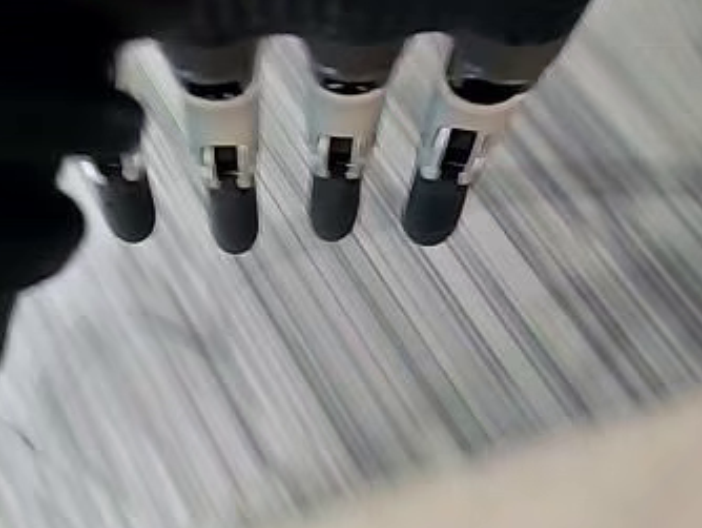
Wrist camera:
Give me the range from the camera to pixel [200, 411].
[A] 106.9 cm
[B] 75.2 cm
[B] 75.2 cm
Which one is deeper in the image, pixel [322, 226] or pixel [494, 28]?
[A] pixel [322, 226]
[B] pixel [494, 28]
[A] pixel [322, 226]
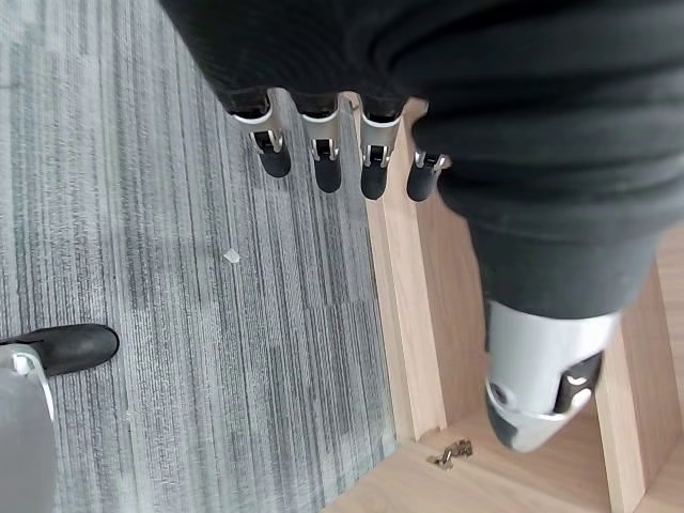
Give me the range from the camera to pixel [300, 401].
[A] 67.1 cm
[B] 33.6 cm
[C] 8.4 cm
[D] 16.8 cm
[A] 67.1 cm
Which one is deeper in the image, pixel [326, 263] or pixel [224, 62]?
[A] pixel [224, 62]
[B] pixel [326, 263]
[B] pixel [326, 263]
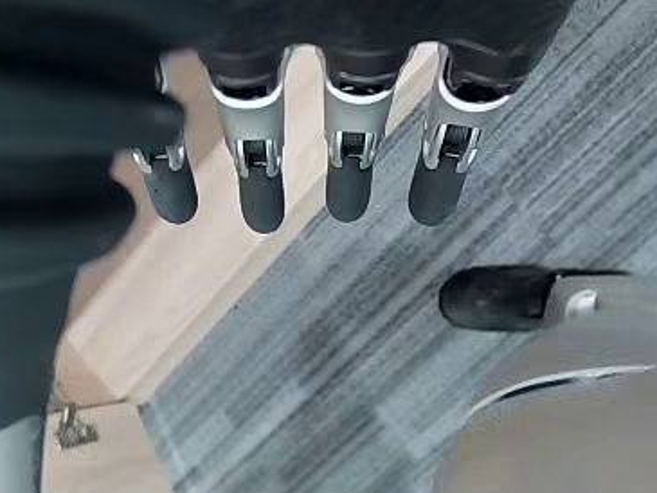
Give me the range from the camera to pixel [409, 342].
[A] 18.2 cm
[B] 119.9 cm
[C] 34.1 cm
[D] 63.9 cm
[D] 63.9 cm
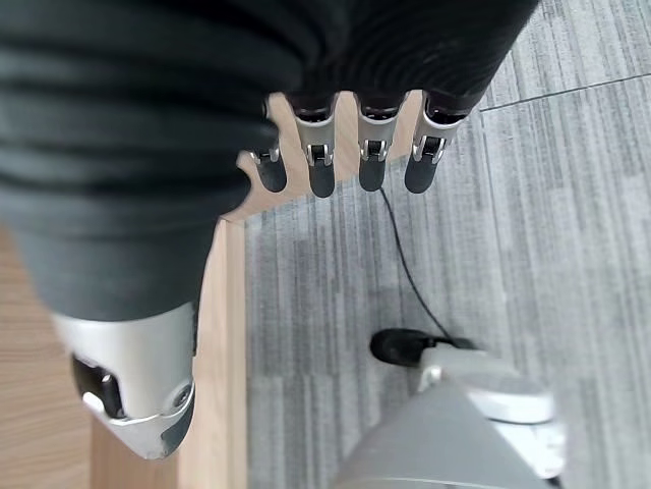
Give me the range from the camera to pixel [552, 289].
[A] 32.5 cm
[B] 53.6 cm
[B] 53.6 cm
